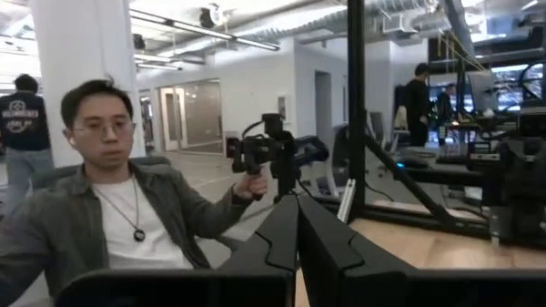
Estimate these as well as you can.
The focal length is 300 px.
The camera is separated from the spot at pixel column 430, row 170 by 1.1m.
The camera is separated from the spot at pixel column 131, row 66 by 2.6m.
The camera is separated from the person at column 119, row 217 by 0.7m.
